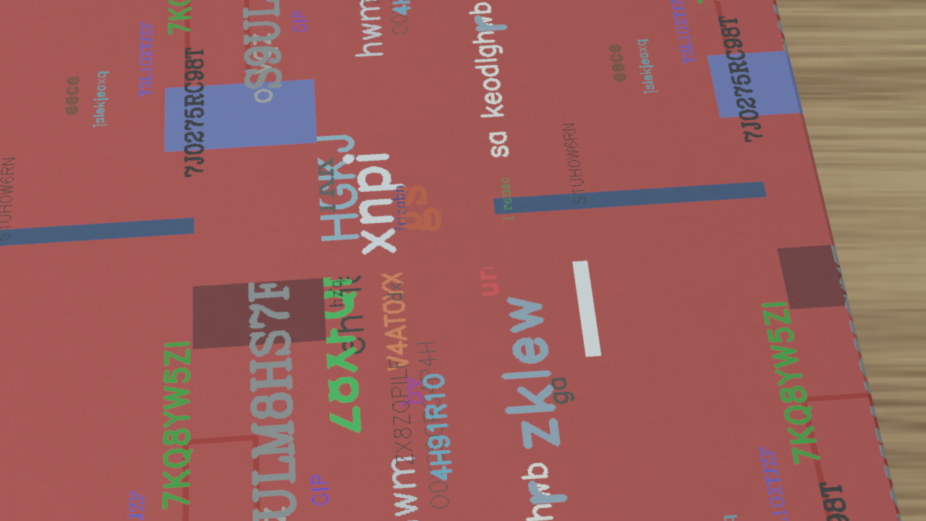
Query: Order point (x=342, y=37) and point (x=856, y=434) by distance to the camera: which is closest?
Result: Point (x=856, y=434)
Query: Order point (x=152, y=391) and point (x=650, y=5) by distance to the camera: which is closest?
Result: Point (x=152, y=391)
Query: what is distance of point (x=806, y=299) to the camera
Result: 325 mm
Query: What's the distance to point (x=382, y=164) from the camera position?
Result: 342 mm
